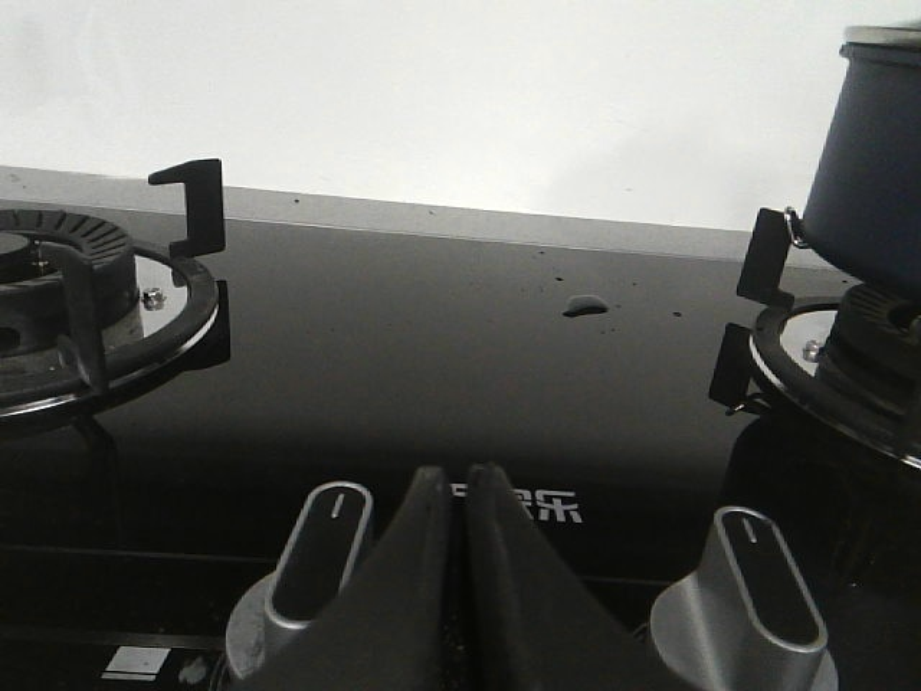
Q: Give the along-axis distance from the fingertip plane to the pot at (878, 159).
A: around 17.6 centimeters
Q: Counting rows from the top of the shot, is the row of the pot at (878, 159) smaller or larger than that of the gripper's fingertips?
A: smaller
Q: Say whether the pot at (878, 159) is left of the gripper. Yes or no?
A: no
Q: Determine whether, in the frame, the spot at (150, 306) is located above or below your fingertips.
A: above
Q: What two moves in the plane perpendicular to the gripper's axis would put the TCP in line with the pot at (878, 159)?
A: right 16.1 centimeters, then up 3.3 centimeters
